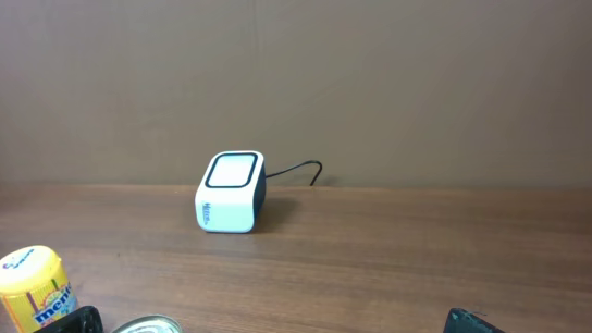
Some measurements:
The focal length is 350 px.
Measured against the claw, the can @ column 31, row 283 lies left.
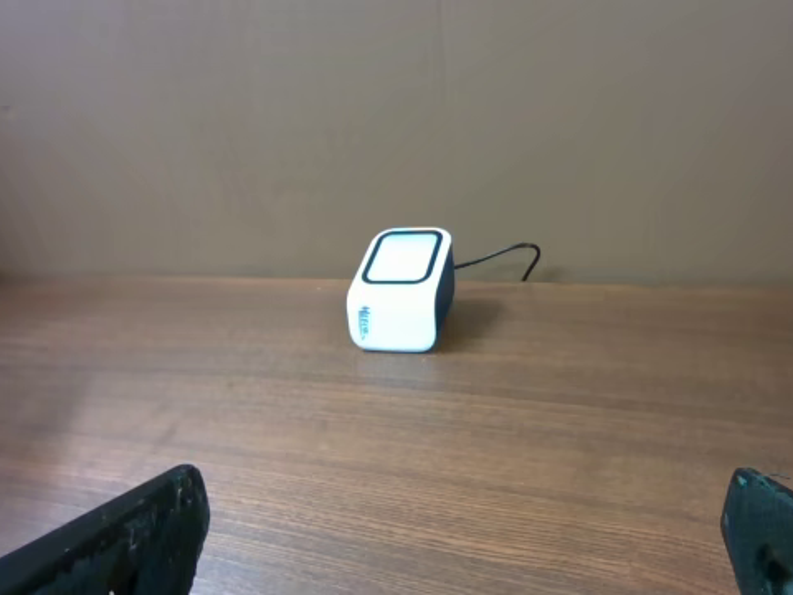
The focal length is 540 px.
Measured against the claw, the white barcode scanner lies left.
